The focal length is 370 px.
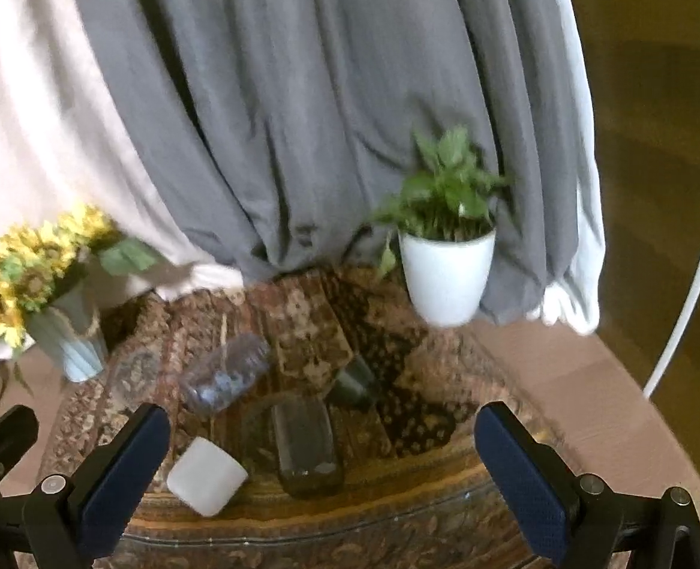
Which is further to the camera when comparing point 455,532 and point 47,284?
point 47,284

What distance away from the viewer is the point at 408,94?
18.01 inches

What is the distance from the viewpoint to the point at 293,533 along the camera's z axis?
29.7cm

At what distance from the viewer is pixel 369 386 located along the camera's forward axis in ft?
1.352

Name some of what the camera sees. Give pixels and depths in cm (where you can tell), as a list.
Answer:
- white-potted green plant (444, 258): 46.6 cm
- dark smoked-glass tumbler (308, 447)
- frosted white plastic cup (206, 477): 30.1 cm
- patterned brown oriental rug (317, 564): 26.8 cm
- clear bluish glass jar (224, 372)
- grey curtain (317, 66): 40.8 cm

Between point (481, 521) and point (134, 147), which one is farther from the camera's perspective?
point (134, 147)

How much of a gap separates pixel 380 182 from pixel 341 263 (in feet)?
0.513

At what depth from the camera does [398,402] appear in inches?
17.14

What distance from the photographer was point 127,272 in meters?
0.490

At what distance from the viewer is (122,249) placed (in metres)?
0.499

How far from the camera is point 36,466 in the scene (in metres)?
0.334

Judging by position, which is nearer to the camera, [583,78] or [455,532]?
[455,532]

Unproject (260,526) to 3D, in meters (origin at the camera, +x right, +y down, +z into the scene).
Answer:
(-0.085, 0.241, 0.303)

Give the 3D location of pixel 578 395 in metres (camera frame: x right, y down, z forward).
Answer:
(0.303, 0.141, 0.402)

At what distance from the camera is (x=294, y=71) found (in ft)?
1.330

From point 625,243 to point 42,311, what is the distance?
2.714 ft

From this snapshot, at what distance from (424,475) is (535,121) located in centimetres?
43.8

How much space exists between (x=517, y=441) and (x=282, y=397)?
410mm
